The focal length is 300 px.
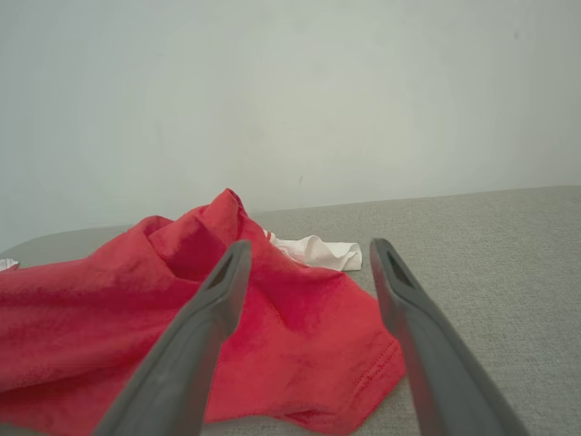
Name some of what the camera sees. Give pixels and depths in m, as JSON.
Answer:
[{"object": "red hem", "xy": [321, 364], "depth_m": 0.188}]

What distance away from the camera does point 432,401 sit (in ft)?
0.190

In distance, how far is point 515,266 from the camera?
0.246m

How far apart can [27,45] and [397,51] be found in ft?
2.333

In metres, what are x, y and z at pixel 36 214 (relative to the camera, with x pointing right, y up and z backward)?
(-0.645, 0.007, -0.809)

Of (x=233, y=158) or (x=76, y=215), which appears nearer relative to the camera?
(x=233, y=158)

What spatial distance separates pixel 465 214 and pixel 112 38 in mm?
676

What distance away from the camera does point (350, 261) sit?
0.289 metres

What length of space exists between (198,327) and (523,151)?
0.637m

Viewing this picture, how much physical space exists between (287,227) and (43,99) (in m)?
0.631

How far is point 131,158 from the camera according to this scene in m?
0.684

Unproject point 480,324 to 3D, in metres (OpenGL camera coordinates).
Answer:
(0.140, -0.078, -0.200)

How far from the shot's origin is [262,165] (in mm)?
626

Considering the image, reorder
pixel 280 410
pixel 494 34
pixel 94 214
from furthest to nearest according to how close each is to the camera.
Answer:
pixel 94 214 → pixel 494 34 → pixel 280 410

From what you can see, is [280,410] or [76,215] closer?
[280,410]

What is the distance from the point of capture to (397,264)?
95mm

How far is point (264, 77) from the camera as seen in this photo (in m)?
0.561

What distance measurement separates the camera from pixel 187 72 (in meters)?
0.588
